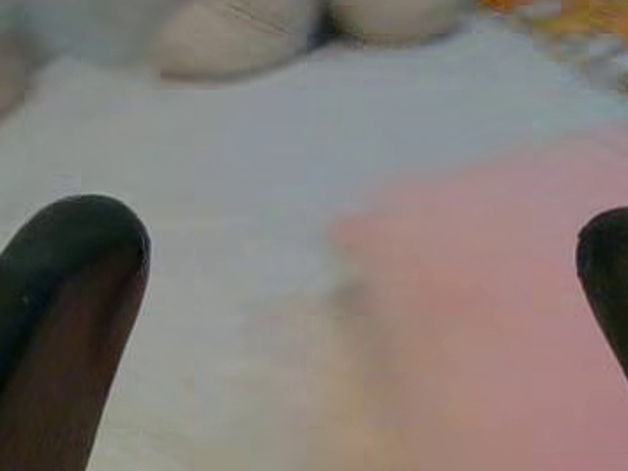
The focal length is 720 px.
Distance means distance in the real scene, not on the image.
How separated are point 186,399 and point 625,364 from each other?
0.405m

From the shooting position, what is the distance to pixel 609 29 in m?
1.010

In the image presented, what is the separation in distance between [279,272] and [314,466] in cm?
20.8

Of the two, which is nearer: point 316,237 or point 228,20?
point 316,237

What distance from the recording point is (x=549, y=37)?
101.1cm

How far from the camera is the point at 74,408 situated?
84 mm

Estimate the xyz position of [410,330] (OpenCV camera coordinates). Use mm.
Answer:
(66, 65, 506)

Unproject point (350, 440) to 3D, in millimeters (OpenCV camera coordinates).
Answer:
(20, 116, 425)

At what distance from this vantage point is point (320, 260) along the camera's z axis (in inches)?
23.61

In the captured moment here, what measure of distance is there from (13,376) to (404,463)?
0.364 meters

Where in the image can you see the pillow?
(572,350)

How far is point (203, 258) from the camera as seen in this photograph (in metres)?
0.629

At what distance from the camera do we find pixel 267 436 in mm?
435

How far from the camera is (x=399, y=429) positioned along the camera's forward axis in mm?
428

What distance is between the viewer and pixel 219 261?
24.39 inches

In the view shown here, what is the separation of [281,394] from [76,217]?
38.3 cm

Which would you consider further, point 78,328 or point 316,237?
point 316,237
